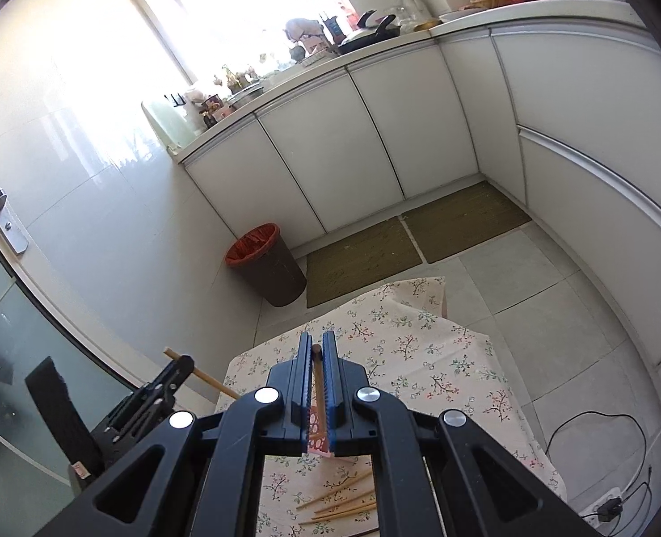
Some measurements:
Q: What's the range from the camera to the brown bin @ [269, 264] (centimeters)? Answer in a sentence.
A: The camera is separated from the brown bin @ [269, 264] by 106.2 centimeters.
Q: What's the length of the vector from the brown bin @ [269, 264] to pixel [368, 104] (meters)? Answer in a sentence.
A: Measured in 3D, the distance from the brown bin @ [269, 264] to pixel [368, 104] is 0.752 meters.
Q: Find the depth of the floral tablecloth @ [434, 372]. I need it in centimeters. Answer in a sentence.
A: The floral tablecloth @ [434, 372] has a depth from the camera of 43.1 centimeters.
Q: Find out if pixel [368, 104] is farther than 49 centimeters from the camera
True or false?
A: true
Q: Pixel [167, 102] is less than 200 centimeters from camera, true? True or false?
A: true
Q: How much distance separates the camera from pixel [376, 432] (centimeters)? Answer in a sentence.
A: The distance between the lens and pixel [376, 432] is 6.8 centimeters.
